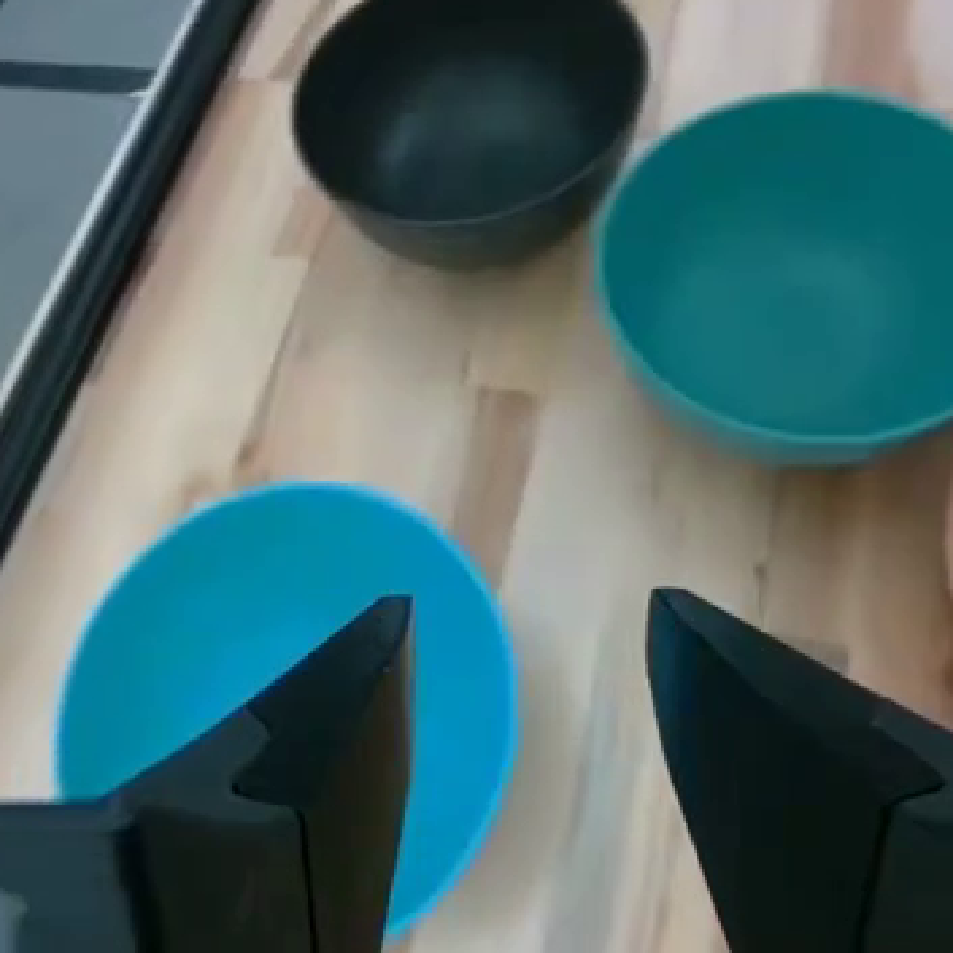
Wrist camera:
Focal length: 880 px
**Question:** Tell me the up/down offset of the turquoise bowl at (824,244) relative to the end effector's line of sight in the wrist image.
A: 0.023 m down
B: 0.023 m up
**Answer:** B

**Question:** How far should the end effector advance along its axis to be level with the turquoise bowl at (824,244)?
A: 0.198 m
B: 0.283 m
C: 0.138 m
**Answer:** B

**Question:** Is the tool tip left of the turquoise bowl at (824,244)?
A: Yes
B: No
**Answer:** A

**Question:** For the next grasp on the blue plastic bowl at (271,565), shift left or shift right?
A: right
B: left
**Answer:** B

**Question:** remaining end effector advance to the blue plastic bowl at (271,565)?
A: 0.089 m
B: 0.194 m
**Answer:** B

